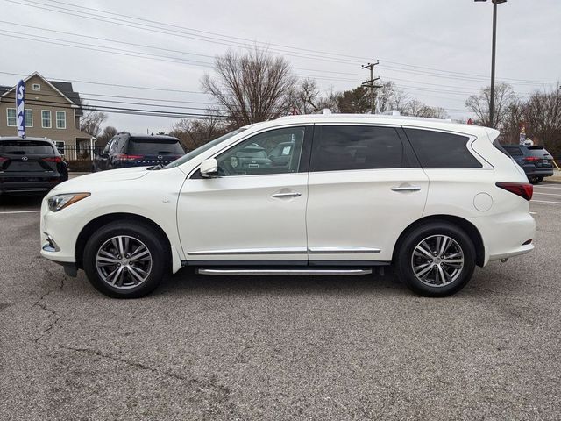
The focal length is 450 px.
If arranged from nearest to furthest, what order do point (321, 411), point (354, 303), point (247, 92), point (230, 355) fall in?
point (321, 411), point (230, 355), point (354, 303), point (247, 92)

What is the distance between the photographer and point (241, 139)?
4434 mm

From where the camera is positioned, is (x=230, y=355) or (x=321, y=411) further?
(x=230, y=355)

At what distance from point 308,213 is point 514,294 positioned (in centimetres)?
231

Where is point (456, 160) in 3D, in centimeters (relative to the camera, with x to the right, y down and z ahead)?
(175, -50, 449)

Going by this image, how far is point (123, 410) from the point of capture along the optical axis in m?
2.52

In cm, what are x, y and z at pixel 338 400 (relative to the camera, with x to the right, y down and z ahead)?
(34, 111, 264)

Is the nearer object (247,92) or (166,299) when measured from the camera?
(166,299)

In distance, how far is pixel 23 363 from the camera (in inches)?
120

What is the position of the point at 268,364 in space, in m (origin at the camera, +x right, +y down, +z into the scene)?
(-0.08, 1.04, 3.07)

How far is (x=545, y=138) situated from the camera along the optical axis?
55.2m

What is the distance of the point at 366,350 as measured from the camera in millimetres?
3287

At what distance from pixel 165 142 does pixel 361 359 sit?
870cm

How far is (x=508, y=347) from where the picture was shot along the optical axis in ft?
11.0

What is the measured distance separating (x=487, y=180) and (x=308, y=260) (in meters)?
1.91

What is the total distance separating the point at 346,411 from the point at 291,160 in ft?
8.22

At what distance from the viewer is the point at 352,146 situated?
14.8 feet

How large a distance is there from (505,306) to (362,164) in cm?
190

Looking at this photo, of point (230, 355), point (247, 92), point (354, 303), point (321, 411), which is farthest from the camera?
point (247, 92)

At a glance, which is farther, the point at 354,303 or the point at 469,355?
the point at 354,303

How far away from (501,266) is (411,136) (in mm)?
2423

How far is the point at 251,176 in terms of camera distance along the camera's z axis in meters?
4.32

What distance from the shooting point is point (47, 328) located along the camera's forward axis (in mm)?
3627
